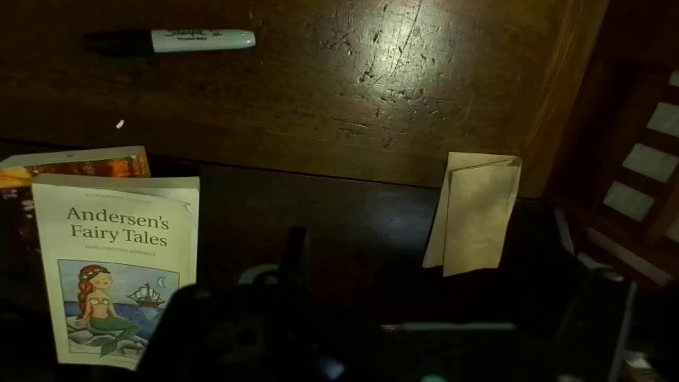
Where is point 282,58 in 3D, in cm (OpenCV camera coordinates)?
(-5.8, -12.9, 37.0)

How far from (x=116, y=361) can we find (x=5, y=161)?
0.235 meters

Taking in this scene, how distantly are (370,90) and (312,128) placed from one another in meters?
0.072

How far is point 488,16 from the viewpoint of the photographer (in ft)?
1.341

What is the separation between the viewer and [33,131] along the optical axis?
339 mm

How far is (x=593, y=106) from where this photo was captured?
0.487 metres

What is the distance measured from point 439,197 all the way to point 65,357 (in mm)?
455

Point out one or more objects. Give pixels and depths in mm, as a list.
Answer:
- colourful-covered book (106, 169): 353 mm
- white book (119, 270): 374 mm

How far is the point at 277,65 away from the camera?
1.221ft

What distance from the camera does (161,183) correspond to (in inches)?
13.73

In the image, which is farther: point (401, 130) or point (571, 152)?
point (571, 152)

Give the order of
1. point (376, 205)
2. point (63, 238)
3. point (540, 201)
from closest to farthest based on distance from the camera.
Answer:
point (63, 238) → point (376, 205) → point (540, 201)

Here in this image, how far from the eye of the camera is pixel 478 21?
40.8 centimetres

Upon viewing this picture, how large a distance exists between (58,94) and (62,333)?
23.9 centimetres

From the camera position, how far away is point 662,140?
0.425 metres

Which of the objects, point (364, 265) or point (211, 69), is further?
point (364, 265)

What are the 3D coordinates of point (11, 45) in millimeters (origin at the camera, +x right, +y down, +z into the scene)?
(-264, -118, 311)

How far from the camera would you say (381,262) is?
0.510 meters
